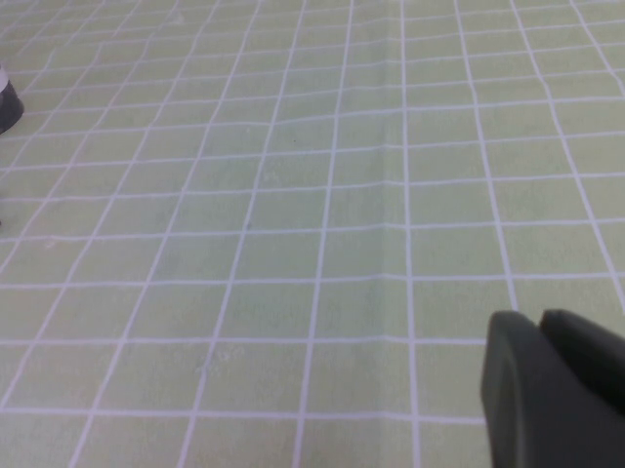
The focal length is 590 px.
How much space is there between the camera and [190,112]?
457mm

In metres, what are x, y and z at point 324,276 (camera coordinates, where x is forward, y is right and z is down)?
(0.309, 0.011, 0.019)

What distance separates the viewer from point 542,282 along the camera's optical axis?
0.28 m

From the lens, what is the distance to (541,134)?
36.7 cm

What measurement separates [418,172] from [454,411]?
0.16 m

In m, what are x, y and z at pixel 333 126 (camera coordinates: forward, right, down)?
(0.412, 0.020, -0.080)

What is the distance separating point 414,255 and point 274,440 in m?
0.12

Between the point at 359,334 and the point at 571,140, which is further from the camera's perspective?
the point at 571,140

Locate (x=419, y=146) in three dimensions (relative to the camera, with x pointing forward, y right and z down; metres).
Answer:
(0.378, 0.073, -0.060)

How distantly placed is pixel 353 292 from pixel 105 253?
0.501 ft

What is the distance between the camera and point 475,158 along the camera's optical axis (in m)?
0.36

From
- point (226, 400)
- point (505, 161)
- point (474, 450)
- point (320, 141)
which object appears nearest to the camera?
point (474, 450)

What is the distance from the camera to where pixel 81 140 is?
1.475ft

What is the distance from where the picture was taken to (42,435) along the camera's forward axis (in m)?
0.27

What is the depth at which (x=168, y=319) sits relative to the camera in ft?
1.00

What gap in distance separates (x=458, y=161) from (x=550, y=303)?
4.78 inches

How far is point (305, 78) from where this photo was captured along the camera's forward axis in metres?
0.47

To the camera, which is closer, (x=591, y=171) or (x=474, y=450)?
(x=474, y=450)

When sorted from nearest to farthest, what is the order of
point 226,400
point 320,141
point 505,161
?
point 226,400 < point 505,161 < point 320,141

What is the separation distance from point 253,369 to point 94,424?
7.4 centimetres

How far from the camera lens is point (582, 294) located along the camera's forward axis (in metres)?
0.27

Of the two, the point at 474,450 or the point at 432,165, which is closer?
the point at 474,450

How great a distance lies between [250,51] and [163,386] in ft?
1.12
